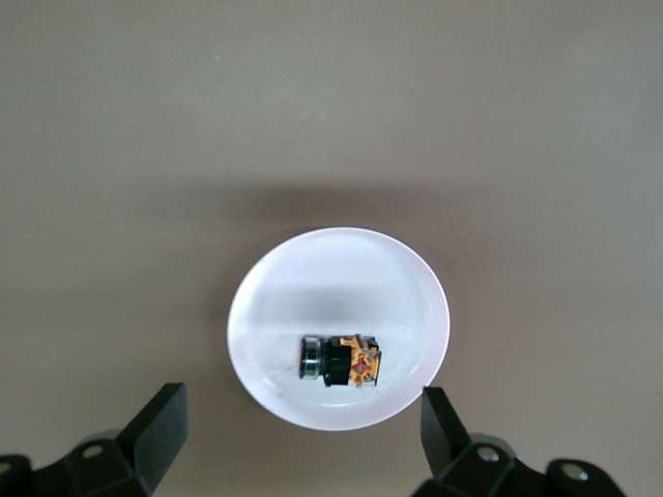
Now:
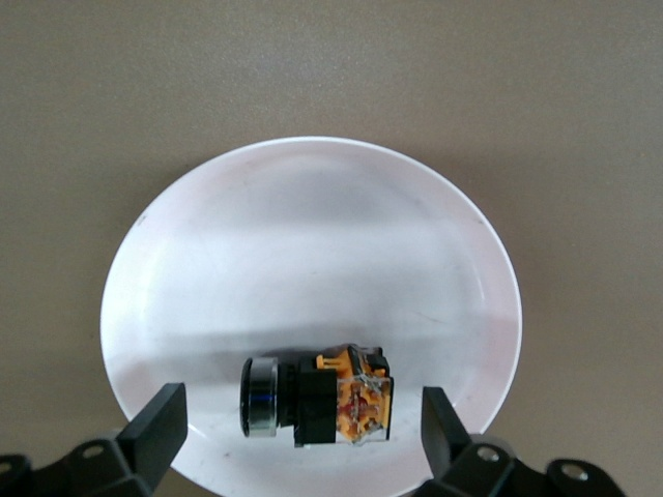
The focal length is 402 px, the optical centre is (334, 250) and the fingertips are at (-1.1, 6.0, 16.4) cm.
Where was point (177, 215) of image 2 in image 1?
[274, 259]
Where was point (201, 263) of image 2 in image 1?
[282, 284]
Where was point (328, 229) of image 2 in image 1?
[352, 271]
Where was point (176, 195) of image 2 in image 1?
[279, 251]
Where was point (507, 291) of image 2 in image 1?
[443, 312]
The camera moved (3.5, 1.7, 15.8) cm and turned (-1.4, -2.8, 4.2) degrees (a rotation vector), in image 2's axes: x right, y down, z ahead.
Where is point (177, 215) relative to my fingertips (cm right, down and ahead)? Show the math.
In image 1: (274, 259)
Lens distortion: small
With the camera's turn undone = (274, 259) rotated by (1.4, 2.8, -4.2) degrees = (294, 253)
Disparity in x = 294 - 177 = 117 px
Pixels from centre = 294 - 334 = -40 px
Depth = (focal length * move right - pixels from centre * move ahead) / disparity = (402 * 3.5 - (-40) * 15.8) / 117 = (1407 - (-632)) / 117 = 2039 / 117 = 17.4 cm
Right of the camera = (x - centre x) * depth / focal length = (177 - 334) * 17.4 / 402 = -6.8 cm
Down from the camera = (y - centre y) * depth / focal length = (215 - 250) * 17.4 / 402 = -1.5 cm
From the fingertips = (right, down, depth) - fingertips = (-6.8, -1.5, 17.4) - (-1.1, 6.0, 16.4) = (-5.7, -7.5, 1.0) cm
Between the fingers? no
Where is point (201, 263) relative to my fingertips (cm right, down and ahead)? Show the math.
In image 1: (282, 284)
Lens distortion: small
With the camera's turn undone = (282, 284) rotated by (1.4, 2.8, -4.2) degrees = (304, 277)
Disparity in x = 304 - 201 = 103 px
Pixels from centre = 304 - 334 = -30 px
Depth = (focal length * move right - pixels from centre * move ahead) / disparity = (402 * 3.5 - (-30) * 15.8) / 103 = (1407 - (-474)) / 103 = 1881 / 103 = 18.3 cm
Right of the camera = (x - centre x) * depth / focal length = (201 - 334) * 18.3 / 402 = -6.1 cm
Down from the camera = (y - centre y) * depth / focal length = (263 - 250) * 18.3 / 402 = 0.6 cm
From the fingertips = (right, down, depth) - fingertips = (-6.1, 0.6, 18.3) - (-1.1, 6.0, 16.4) = (-5.0, -5.4, 1.9) cm
Between the fingers? no
